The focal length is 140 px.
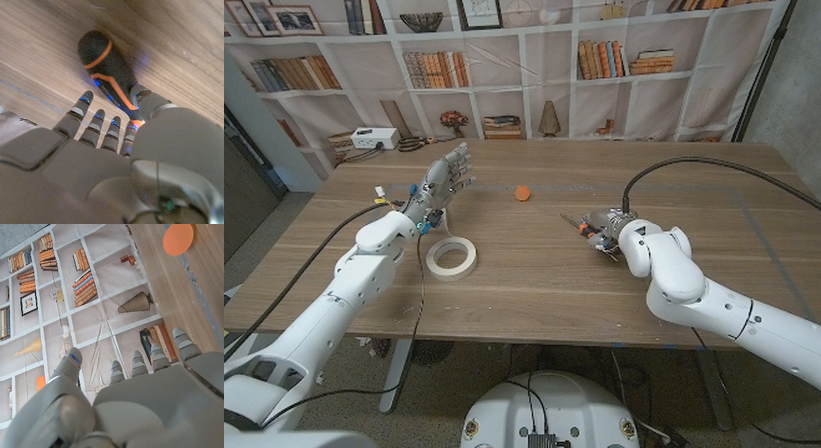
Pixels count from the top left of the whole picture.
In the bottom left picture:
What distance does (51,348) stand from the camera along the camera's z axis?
55.7cm

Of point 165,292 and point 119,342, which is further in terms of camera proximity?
point 119,342

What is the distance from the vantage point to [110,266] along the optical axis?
0.611m

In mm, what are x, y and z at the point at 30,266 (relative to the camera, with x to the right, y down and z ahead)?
(-435, -337, 746)

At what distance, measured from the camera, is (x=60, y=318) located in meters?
0.592

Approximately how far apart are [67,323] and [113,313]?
195 millimetres

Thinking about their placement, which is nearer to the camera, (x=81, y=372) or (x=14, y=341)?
(x=81, y=372)

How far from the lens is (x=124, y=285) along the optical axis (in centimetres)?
56.5

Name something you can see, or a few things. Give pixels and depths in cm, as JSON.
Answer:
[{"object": "orange cap", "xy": [178, 238], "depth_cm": 21.7}]

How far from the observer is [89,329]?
0.542 m

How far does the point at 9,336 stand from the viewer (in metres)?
0.635

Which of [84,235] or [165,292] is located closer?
[165,292]

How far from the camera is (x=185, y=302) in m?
0.301

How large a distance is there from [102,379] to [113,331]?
0.165m

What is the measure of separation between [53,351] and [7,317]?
33.5cm

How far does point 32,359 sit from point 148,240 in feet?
1.906

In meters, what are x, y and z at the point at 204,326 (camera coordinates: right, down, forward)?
(0.166, -0.015, 0.250)

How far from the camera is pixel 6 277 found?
0.774m
